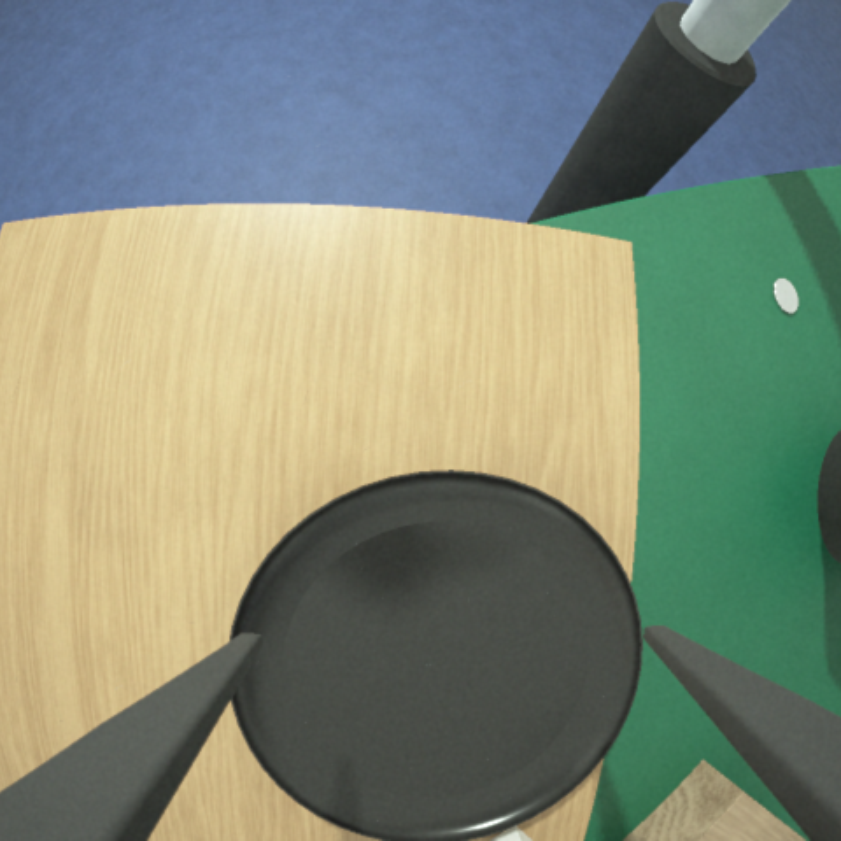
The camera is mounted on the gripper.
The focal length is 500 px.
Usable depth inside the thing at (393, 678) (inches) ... 0.5 inches
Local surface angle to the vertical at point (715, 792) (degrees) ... 0°
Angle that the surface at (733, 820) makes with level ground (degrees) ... 1°
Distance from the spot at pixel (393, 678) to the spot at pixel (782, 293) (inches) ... 12.0 inches
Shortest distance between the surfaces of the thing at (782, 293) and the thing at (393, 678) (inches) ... 7.4 inches
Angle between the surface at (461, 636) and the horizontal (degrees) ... 0°
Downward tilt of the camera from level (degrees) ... 82°
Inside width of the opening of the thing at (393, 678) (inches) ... 7.2 inches
